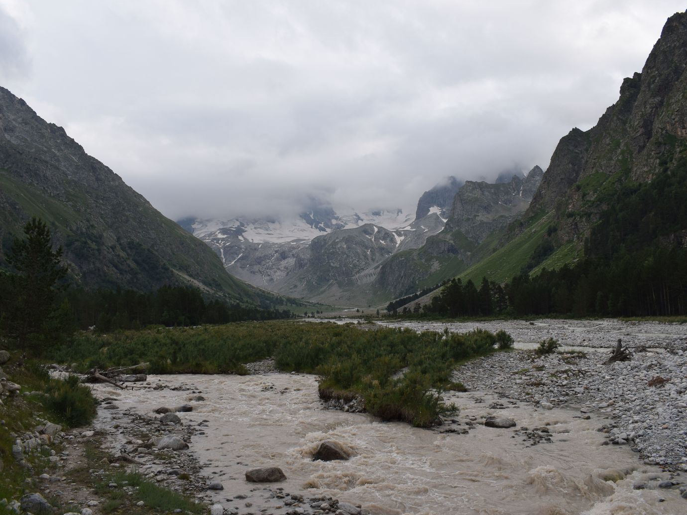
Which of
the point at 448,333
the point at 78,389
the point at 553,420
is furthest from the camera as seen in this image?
the point at 448,333

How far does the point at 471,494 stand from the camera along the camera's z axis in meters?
12.8

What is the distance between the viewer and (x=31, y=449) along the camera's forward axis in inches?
567

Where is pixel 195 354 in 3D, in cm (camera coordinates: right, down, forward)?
(-1506, 992, 4404)

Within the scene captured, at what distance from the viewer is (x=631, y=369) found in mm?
26041

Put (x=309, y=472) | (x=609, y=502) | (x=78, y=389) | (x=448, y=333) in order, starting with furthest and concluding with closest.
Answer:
(x=448, y=333), (x=78, y=389), (x=309, y=472), (x=609, y=502)

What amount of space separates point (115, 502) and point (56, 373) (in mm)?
29698

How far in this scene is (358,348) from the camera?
135 feet

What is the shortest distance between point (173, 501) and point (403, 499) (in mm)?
6377

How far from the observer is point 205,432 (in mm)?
19965

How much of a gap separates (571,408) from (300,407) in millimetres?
14392

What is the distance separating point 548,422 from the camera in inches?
759

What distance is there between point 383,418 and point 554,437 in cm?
782

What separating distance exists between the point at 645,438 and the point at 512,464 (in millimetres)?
5243

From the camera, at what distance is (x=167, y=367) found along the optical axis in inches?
1628

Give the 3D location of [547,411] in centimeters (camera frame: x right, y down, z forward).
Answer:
(1027, 774, 2140)

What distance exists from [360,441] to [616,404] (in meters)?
12.6

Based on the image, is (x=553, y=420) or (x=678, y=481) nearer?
(x=678, y=481)

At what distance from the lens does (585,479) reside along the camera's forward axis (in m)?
13.1

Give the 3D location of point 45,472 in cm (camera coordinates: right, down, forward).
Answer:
(-910, 659, 1328)

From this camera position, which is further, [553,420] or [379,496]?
[553,420]

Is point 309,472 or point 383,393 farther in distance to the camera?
point 383,393

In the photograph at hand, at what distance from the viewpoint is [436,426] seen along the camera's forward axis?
19816 millimetres
